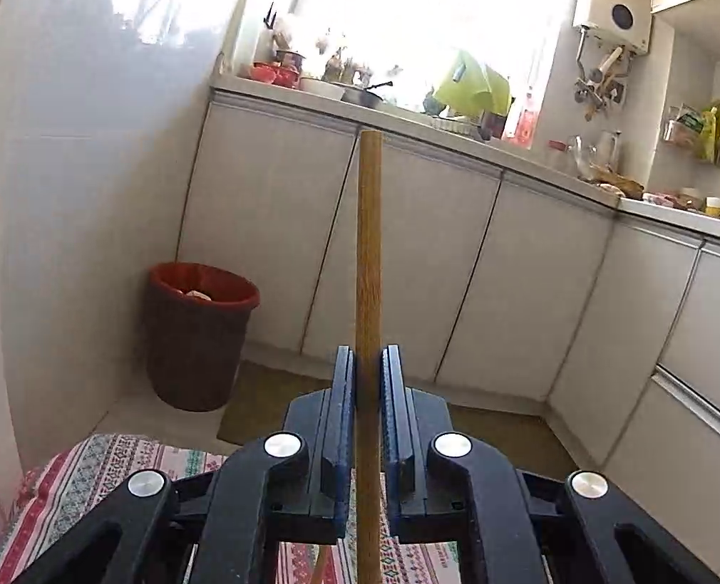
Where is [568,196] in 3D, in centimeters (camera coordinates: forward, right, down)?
(107.4, 56.3, -24.9)

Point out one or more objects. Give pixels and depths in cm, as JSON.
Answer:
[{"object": "bamboo chopstick", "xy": [368, 251], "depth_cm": 11.7}]

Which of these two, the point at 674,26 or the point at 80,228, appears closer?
the point at 80,228

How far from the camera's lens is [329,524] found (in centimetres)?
6.4

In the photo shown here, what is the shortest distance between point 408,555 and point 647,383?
757 millimetres

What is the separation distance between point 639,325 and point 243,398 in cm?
99.2

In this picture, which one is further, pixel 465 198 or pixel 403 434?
pixel 465 198

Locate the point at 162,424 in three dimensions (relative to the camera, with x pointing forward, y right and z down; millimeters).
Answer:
(857, -426, 293)

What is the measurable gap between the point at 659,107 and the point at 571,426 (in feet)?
3.817

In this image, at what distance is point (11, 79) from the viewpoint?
0.211 m

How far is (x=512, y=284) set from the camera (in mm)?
1143

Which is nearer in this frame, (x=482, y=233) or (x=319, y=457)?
(x=319, y=457)

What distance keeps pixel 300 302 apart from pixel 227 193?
1.099ft

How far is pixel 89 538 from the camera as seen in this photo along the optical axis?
4.9 centimetres

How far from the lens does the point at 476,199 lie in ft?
3.511

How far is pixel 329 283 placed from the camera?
112.4 centimetres

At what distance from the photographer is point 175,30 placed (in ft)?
2.066

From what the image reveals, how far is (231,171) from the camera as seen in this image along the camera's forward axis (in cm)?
102.6
